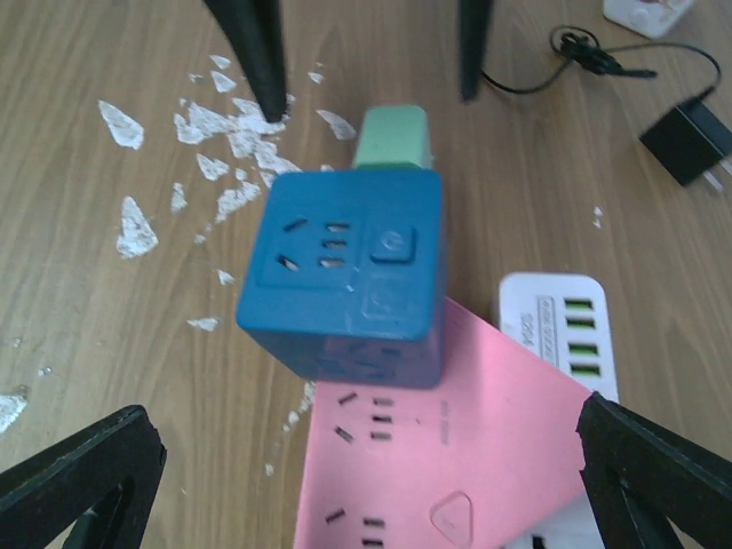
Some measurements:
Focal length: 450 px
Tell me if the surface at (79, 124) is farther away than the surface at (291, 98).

Nope.

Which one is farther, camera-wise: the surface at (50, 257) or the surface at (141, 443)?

The surface at (50, 257).

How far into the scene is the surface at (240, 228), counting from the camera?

23.1 cm.

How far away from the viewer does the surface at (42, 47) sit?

25.0 cm.

